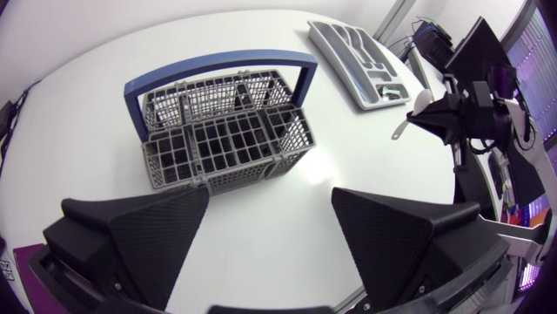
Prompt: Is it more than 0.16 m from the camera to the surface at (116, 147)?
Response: yes

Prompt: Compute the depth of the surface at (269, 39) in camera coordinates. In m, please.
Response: around 0.548 m

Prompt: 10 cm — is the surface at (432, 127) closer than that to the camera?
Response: no

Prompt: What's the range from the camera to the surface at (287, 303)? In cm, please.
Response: around 25.3 cm

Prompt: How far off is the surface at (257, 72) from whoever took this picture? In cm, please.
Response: around 30.5 cm

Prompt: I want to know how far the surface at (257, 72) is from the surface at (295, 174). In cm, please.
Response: around 19.5 cm

